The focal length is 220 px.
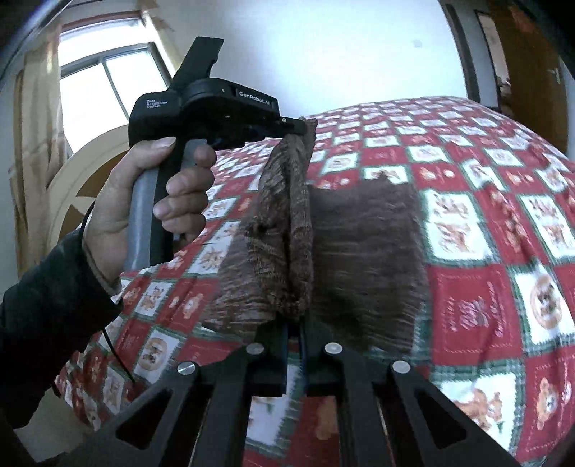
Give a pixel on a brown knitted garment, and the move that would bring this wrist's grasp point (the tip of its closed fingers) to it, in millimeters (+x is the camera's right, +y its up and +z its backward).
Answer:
[363,258], offset (74, 24, -88)

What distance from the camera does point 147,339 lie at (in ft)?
0.814

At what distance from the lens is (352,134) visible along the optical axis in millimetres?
598

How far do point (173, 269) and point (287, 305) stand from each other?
339 mm

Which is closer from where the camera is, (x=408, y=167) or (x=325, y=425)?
(x=325, y=425)

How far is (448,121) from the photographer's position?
0.472 m

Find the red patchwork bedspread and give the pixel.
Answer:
(503,222)

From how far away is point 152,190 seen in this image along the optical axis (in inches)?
5.11

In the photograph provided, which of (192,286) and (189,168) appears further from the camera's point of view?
(192,286)

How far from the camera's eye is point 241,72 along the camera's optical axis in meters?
1.624

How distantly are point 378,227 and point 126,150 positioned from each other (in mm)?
1501

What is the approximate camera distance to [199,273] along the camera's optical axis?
0.336 metres

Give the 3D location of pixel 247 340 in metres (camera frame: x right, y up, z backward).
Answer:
(-0.042, -0.092, -0.201)

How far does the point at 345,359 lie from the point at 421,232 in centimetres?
20.3

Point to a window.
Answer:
[107, 82]

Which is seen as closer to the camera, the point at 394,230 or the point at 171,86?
the point at 171,86

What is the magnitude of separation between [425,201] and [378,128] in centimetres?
43.2

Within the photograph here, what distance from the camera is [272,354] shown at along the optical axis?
81 mm

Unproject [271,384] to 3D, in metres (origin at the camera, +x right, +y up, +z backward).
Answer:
(-0.006, -0.048, -0.066)

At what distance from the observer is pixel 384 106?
0.853 meters
